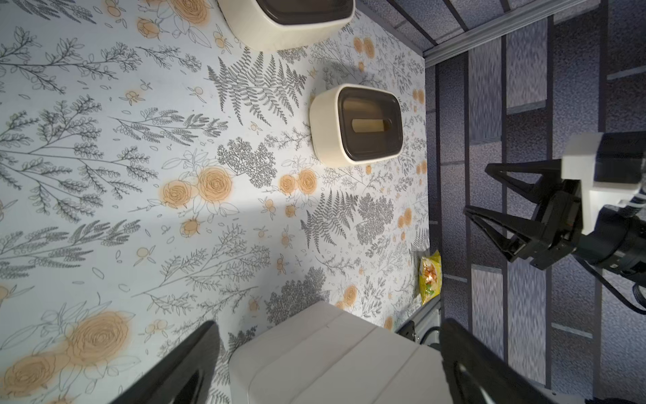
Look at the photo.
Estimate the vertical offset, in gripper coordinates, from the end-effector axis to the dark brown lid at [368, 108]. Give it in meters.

0.043m up

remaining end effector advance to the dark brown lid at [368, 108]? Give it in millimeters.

356mm

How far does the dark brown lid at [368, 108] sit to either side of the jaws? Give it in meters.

0.074m right

